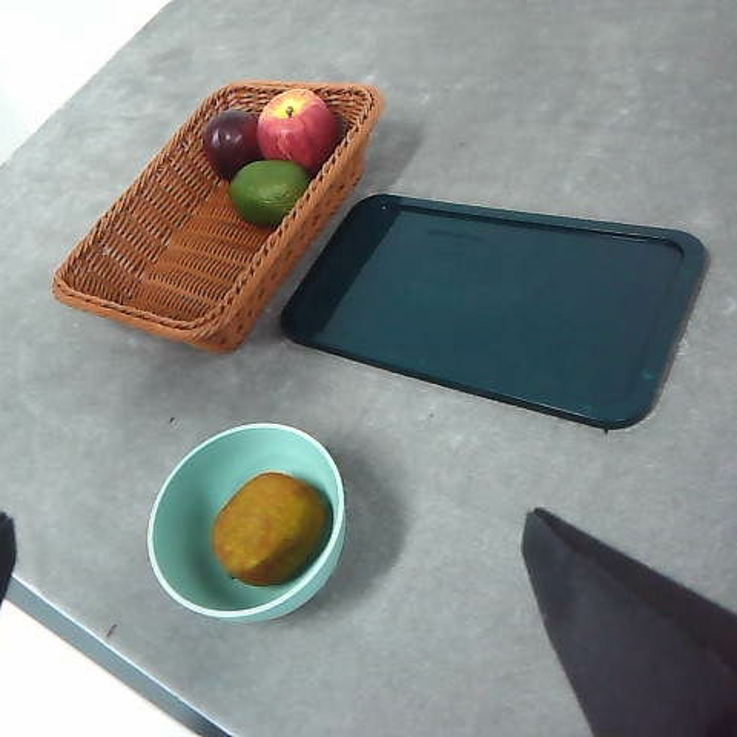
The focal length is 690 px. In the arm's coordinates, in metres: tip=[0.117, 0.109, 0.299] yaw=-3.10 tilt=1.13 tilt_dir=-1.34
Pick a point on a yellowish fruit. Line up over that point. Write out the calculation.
Yellowish fruit: at (271, 527)
Spot straight below the gripper: below the picture
Gap right in the picture ≈ -0.089 m
Gap up in the picture ≈ 0.138 m
Picture right, in the arm's axes = (cos(yaw), sin(yaw)) = (cos(-3.10), sin(-3.10)) = (-0.999, -0.042)
Picture up, in the arm's axes = (-sin(yaw), cos(yaw)) = (0.042, -0.999)
Move = gap right × picture right + gap up × picture up = -0.089 × (-0.999, -0.042) + 0.138 × (0.042, -0.999) = (0.095, -0.134) m
Goal = tip + move = (0.117, 0.109) + (0.095, -0.134) = (0.212, -0.025) m
Length of the move = √(0.095² + (-0.134)²) = 0.164 m
Lined up to begin with (within 0.02 m)? 0.164 ≥ 0.02, so no
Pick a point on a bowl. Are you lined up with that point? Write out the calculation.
Bowl: at (181, 530)
Spot straight below the gripper: below the picture
Gap right in the picture ≈ -0.153 m
Gap up in the picture ≈ 0.151 m
Picture right, in the arm's axes = (cos(yaw), sin(yaw)) = (cos(-3.10), sin(-3.10)) = (-0.999, -0.042)
Picture up, in the arm's axes = (-sin(yaw), cos(yaw)) = (0.042, -0.999)
Move = gap right × picture right + gap up × picture up = -0.153 × (-0.999, -0.042) + 0.151 × (0.042, -0.999) = (0.159, -0.144) m
Goal = tip + move = (0.117, 0.109) + (0.159, -0.144) = (0.276, -0.035) m
Length of the move = √(0.159² + (-0.144)²) = 0.215 m
Lined up (within 0.02 m)? 0.215 ≥ 0.02, so no
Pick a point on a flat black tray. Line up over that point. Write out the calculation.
Flat black tray: at (502, 300)
Spot straight below the gripper: below the picture
Gap right in the picture ≈ 0.074 m
Gap up in the picture ≈ 0.303 m
Picture right, in the arm's axes = (cos(yaw), sin(yaw)) = (cos(-3.10), sin(-3.10)) = (-0.999, -0.042)
Picture up, in the arm's axes = (-sin(yaw), cos(yaw)) = (0.042, -0.999)
Move = gap right × picture right + gap up × picture up = 0.074 × (-0.999, -0.042) + 0.303 × (0.042, -0.999) = (-0.061, -0.306) m
Goal = tip + move = (0.117, 0.109) + (-0.061, -0.306) = (0.056, -0.197) m
Length of the move = √((-0.061)² + (-0.306)²) = 0.312 m
Lined up to begin with (within 0.02 m)? 0.312 ≥ 0.02, so no
